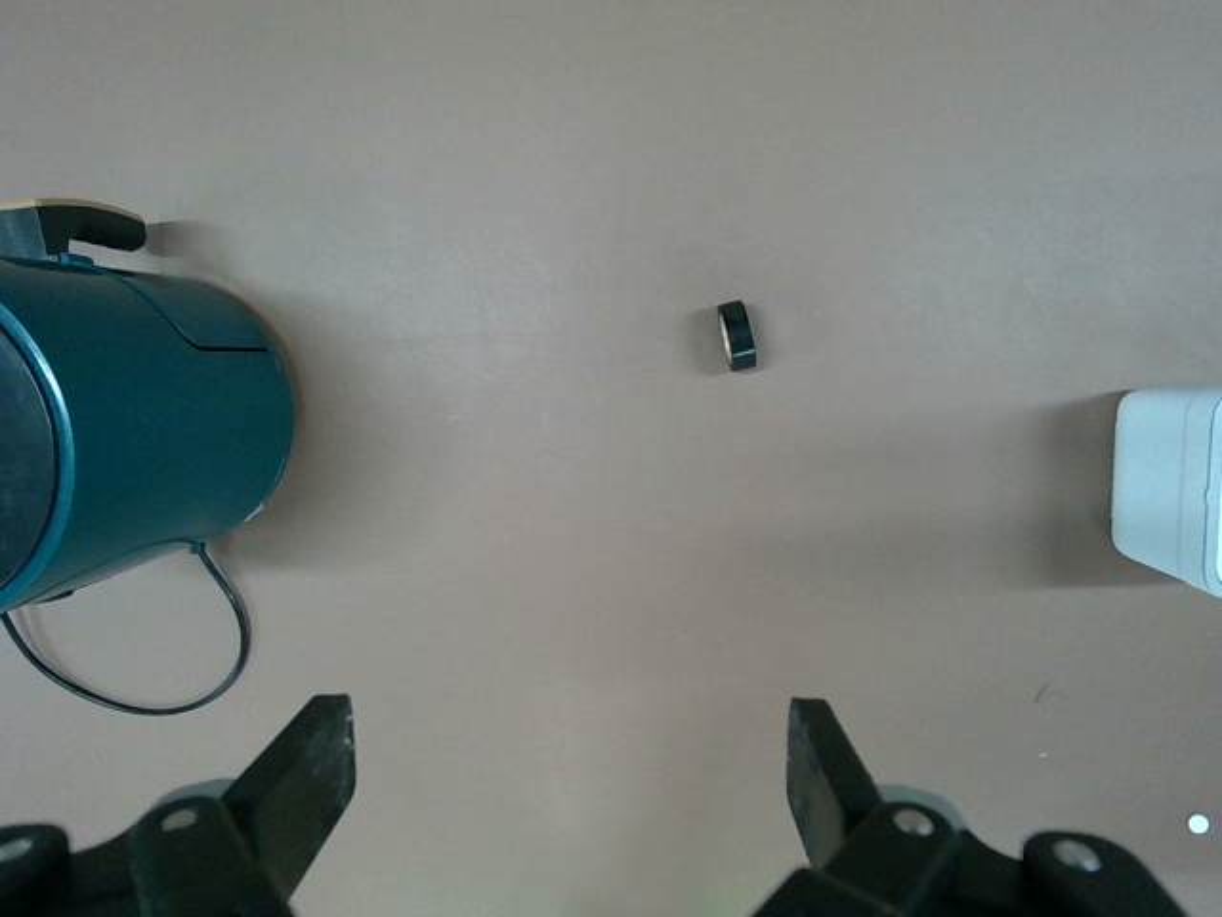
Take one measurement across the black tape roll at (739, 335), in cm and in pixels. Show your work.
True span ≈ 5.4 cm
Edge pixels: (729, 301), (744, 368)
Span in the image = √((744 - 729)² + (368 - 301)²) = 69 px
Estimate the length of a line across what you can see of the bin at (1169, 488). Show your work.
True span ≈ 13.8 cm
Edge pixels: (1166, 390), (1166, 574)
Span in the image = 574 - 390 = 184 px
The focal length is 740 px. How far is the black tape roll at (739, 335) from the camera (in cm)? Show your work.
Distance from the camera = focal length × true span / span in the image = 740 × 5.4 / 69 = 57.9 cm
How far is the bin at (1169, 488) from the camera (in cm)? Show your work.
Distance from the camera = focal length × true span / span in the image = 740 × 13.8 / 184 = 55.5 cm
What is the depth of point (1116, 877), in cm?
9.2
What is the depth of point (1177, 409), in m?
0.534
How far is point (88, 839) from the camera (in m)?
0.701
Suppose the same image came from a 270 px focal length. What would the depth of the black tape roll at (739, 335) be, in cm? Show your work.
Distance from the camera = focal length × true span / span in the image = 270 × 5.4 / 69 = 21.1 cm
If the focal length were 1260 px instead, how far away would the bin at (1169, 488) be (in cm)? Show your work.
Distance from the camera = focal length × true span / span in the image = 1260 × 13.8 / 184 = 94.5 cm
